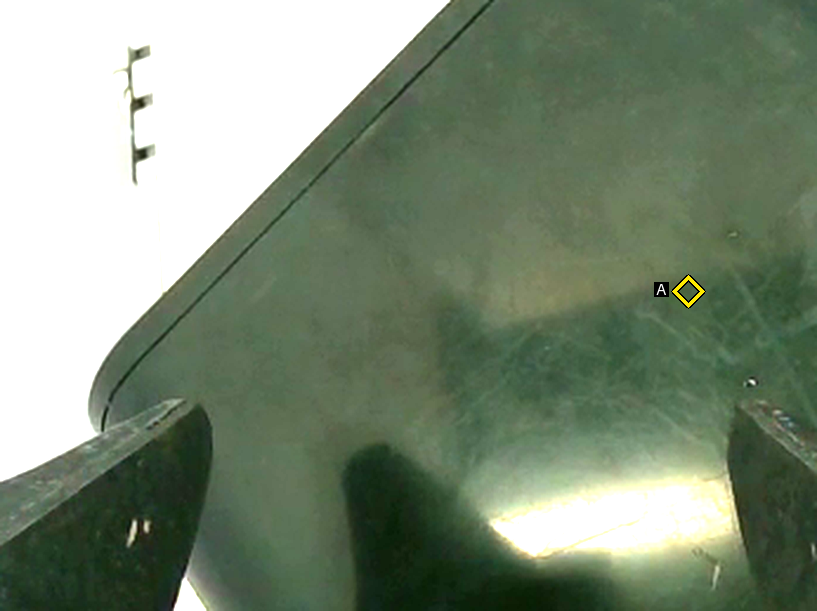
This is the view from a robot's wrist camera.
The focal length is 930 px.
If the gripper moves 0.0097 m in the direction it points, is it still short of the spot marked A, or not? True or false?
true
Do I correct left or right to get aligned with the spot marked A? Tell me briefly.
Right, as far as I can tell.
